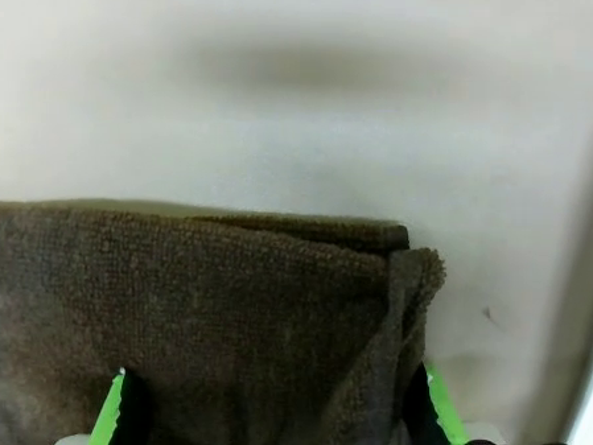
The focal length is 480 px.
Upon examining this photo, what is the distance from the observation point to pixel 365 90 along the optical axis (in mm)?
132

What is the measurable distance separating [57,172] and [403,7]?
4.55 inches

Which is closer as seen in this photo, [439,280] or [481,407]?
[439,280]

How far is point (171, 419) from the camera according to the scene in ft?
0.441

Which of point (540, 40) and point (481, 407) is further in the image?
point (481, 407)

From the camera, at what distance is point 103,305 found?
12.6cm

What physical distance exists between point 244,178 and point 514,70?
0.087 meters

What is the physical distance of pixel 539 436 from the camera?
0.151 m

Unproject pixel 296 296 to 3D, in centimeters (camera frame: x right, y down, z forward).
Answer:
(0.0, 1.9, 12.2)

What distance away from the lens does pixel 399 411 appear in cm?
12.5

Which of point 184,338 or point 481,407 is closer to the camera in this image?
point 184,338

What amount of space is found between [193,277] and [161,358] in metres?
0.028

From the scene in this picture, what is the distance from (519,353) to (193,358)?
105 mm

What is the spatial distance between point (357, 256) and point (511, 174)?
0.188ft

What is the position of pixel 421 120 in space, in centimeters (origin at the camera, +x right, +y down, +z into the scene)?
(3.6, -2.9, 13.3)

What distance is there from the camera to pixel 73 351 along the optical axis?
0.131 metres

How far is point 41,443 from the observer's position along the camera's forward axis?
13.9 cm

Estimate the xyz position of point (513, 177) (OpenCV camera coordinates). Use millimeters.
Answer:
(66, -14, 136)

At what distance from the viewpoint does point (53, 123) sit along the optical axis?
0.134 metres

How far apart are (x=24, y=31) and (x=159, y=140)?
0.199 ft

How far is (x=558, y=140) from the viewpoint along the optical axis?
0.438 feet
